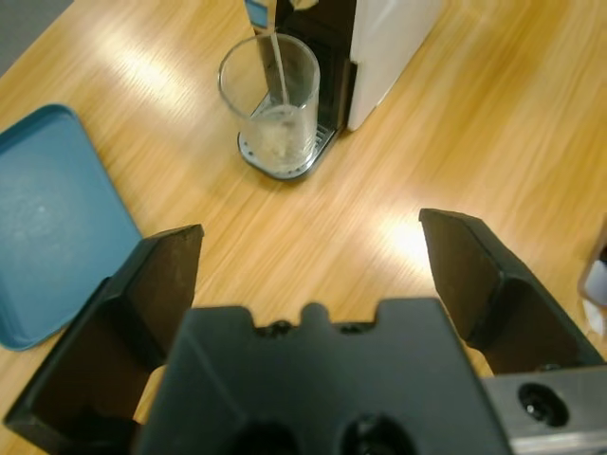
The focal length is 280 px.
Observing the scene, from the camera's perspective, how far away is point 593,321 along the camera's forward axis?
264 millimetres

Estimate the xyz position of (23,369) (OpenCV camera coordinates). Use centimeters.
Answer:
(-28.2, 12.1, 26.7)

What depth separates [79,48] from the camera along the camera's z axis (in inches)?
13.38

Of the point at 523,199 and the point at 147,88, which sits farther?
the point at 147,88

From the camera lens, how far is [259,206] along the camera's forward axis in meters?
0.296

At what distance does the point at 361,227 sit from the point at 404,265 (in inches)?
2.24

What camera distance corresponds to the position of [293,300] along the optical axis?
0.277 meters

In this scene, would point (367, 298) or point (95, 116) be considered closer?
point (367, 298)

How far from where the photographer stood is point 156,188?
30.2 centimetres

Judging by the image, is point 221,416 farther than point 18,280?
No

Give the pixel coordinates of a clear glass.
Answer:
(269, 109)

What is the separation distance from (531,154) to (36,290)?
0.538m

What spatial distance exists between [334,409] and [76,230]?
1.165 ft

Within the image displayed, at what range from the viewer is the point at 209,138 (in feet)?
1.025

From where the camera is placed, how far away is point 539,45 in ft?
1.075

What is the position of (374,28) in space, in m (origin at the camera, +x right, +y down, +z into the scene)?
(0.042, -0.143, 0.184)

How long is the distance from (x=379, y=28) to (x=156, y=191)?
25.5cm

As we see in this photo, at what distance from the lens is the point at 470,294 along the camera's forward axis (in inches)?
3.42
